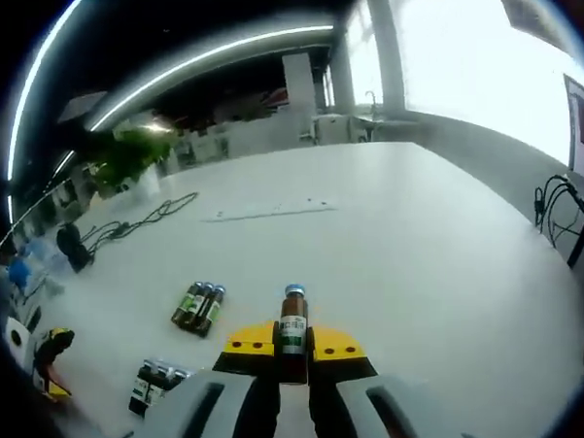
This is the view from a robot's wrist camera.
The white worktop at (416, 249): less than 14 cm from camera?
no

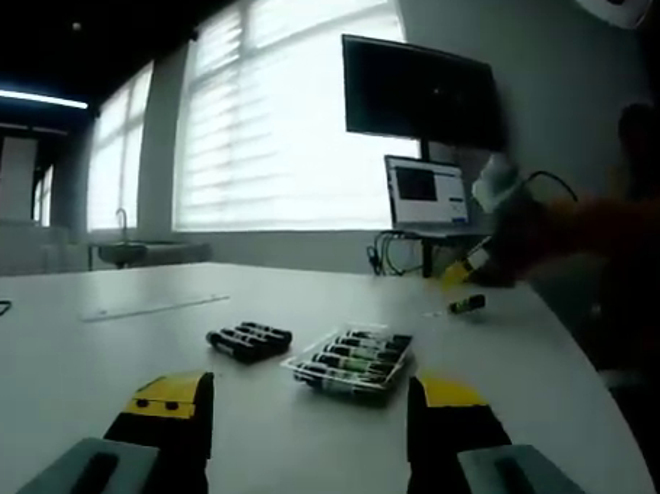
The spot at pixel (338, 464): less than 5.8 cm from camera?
no

